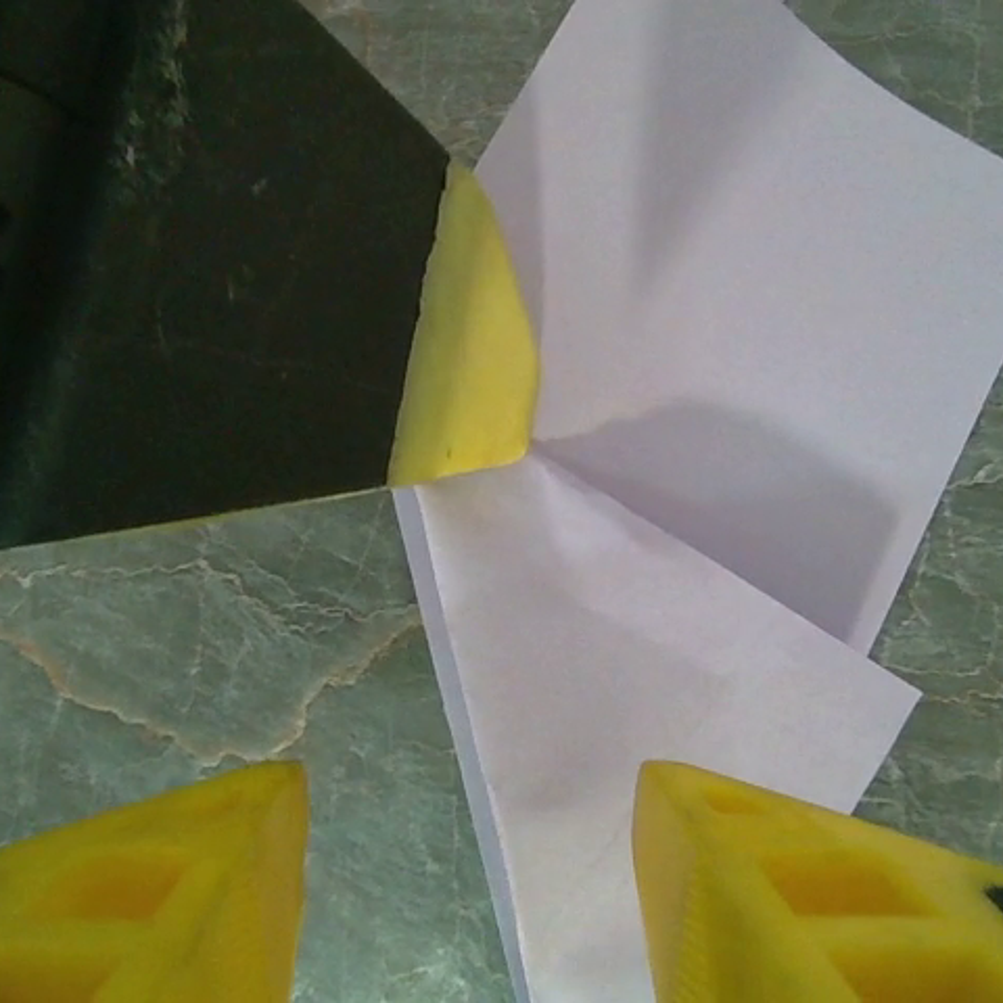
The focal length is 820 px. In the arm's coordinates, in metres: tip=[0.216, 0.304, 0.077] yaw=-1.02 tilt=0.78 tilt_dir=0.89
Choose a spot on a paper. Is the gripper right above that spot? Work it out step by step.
Paper: at (780, 276)
Going straight down, the gripper lands at: (572, 774)
Gap right in the picture ≈ 0.045 m
Gap up in the picture ≈ 0.094 m
Picture right, in the arm's axes = (cos(yaw), sin(yaw)) = (cos(-1.02), sin(-1.02)) = (0.523, -0.852)
Picture up, in the arm's axes = (-sin(yaw), cos(yaw)) = (0.852, 0.523)
Move = gap right × picture right + gap up × picture up = 0.045 × (0.523, -0.852) + 0.094 × (0.852, 0.523) = (0.104, 0.011) m
New position = tip + move = (0.216, 0.304) + (0.104, 0.011) = (0.320, 0.315) m
Distance to move = √(0.104² + 0.011²) = 0.105 m
Lined up (within 0.02 m)? 0.105 ≥ 0.02, so no
